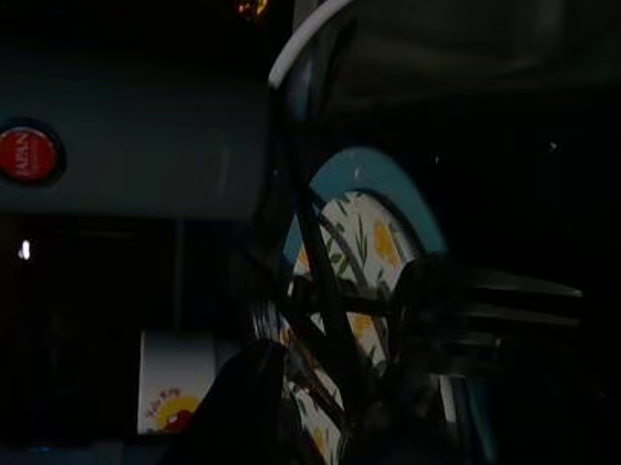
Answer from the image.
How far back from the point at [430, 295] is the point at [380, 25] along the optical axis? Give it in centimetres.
30.3 centimetres
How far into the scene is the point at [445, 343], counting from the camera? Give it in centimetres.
12.3 centimetres
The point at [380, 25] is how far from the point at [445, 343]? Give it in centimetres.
35.3 centimetres
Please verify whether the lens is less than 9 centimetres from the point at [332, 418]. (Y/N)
N
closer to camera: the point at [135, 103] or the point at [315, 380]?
the point at [315, 380]
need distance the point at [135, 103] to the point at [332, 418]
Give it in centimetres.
28.4 centimetres
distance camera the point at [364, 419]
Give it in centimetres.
14.8 centimetres
